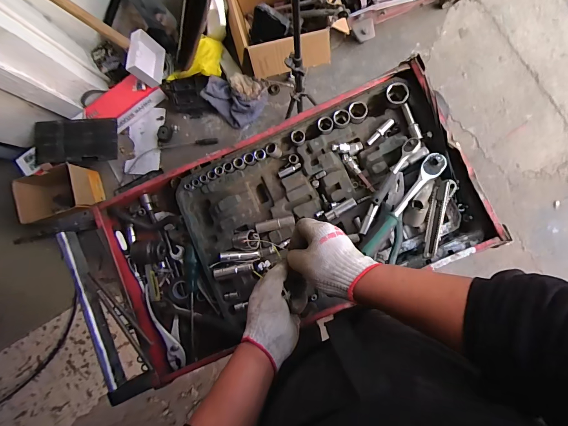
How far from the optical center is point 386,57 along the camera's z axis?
4.591ft

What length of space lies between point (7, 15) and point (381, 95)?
122.4cm

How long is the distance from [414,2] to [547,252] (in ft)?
3.797

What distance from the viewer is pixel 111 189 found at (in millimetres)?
1431

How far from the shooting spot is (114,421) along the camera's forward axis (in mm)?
1349

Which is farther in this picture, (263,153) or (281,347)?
(263,153)

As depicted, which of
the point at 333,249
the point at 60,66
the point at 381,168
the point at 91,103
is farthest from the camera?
the point at 91,103

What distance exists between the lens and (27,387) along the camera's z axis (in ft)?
4.356

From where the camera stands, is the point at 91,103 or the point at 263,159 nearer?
the point at 263,159

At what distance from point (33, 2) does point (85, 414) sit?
5.555ft

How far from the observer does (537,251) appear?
128.7cm

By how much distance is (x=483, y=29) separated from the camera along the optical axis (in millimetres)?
1351

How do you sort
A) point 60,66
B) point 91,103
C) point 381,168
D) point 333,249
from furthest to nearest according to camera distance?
point 91,103
point 60,66
point 381,168
point 333,249

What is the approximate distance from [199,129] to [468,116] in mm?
1178

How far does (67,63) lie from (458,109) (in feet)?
5.314

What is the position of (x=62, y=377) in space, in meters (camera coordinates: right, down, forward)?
(-0.963, 0.718, 1.376)

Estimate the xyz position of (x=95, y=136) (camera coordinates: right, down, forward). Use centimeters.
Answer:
(-77.0, -31.4, 129.3)

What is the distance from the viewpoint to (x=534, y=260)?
4.229ft

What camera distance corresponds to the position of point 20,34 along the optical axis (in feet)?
3.422

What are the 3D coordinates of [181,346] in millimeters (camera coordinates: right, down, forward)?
(-214, 280, 660)

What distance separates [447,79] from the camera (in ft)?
4.523

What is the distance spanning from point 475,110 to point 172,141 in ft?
4.350

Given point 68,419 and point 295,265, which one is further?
point 68,419
